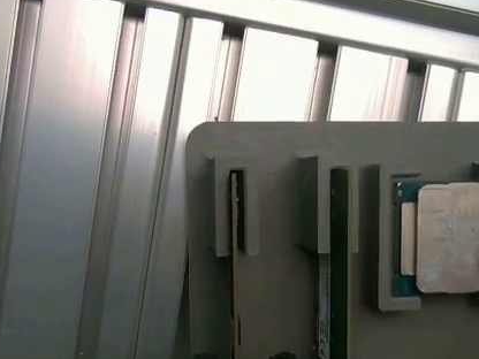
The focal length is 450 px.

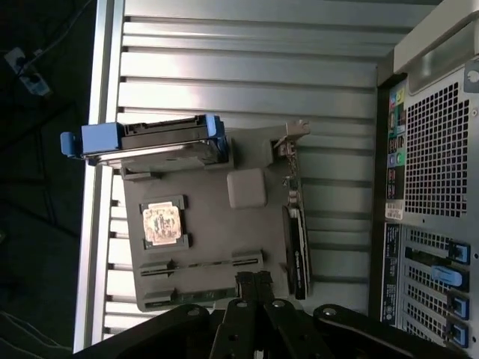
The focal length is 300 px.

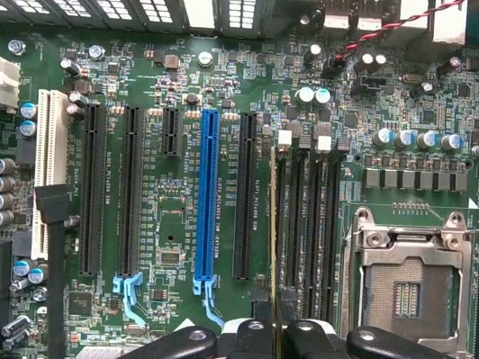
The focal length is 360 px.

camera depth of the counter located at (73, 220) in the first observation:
180 mm.
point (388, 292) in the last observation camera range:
197 mm.
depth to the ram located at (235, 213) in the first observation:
159 mm.
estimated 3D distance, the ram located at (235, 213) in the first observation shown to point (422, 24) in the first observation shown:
121 mm.
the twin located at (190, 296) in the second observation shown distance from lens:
357 mm.
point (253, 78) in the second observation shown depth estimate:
376 mm.
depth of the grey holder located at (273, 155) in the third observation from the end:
184 mm.
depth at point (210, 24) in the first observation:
190 mm.
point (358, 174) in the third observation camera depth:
199 mm.
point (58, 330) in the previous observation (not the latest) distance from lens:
1225 mm.
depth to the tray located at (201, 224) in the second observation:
361 mm.
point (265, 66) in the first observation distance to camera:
191 mm.
